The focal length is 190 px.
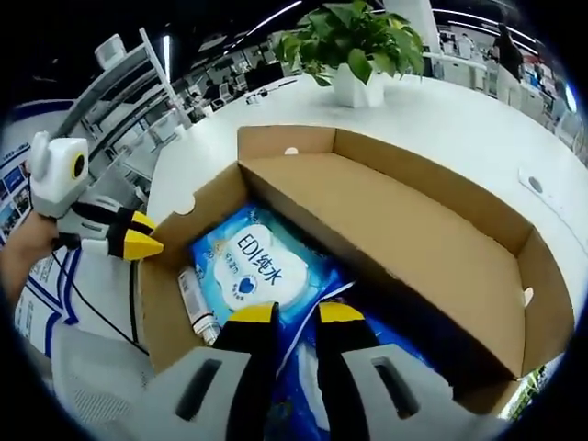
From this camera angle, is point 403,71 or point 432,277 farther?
point 403,71

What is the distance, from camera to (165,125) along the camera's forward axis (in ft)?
4.953

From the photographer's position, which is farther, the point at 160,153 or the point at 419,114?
the point at 160,153

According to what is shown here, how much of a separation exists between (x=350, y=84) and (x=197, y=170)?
0.461 metres

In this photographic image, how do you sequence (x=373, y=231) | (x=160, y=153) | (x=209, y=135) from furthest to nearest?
(x=160, y=153)
(x=209, y=135)
(x=373, y=231)

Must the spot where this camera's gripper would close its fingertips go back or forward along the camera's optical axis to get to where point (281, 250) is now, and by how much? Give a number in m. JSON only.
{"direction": "forward", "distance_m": 0.034}

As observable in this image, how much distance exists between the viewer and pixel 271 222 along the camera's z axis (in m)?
0.191

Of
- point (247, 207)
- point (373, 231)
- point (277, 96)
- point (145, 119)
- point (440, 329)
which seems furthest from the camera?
point (145, 119)

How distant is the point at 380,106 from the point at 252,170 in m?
0.424

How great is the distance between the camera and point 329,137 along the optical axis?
263mm

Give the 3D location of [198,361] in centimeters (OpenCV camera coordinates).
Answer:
(-3.4, 5.1, 4.8)

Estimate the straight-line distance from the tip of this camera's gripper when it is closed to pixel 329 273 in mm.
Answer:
21

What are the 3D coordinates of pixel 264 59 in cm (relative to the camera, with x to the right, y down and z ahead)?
(-90.0, -460.3, 419.7)

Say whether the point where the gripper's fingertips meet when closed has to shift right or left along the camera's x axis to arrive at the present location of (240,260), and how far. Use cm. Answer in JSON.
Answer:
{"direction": "left", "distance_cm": 6.2}

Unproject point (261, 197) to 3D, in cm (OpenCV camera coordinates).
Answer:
(-3.5, -2.0, 20.1)

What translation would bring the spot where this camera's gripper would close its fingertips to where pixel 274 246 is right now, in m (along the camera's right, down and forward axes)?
(-0.029, -0.030, 0.039)

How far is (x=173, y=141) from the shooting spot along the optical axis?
108.3cm

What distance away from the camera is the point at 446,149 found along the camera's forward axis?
0.237 m

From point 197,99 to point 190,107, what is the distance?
0.880 ft

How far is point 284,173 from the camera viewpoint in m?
0.175

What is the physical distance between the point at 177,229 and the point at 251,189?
0.319 ft

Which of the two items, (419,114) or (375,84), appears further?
(375,84)

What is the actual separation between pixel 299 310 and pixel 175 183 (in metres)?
0.535

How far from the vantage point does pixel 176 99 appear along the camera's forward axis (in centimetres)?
133.0

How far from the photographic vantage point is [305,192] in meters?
0.142

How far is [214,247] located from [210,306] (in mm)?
67

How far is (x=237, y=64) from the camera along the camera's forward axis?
408.6cm
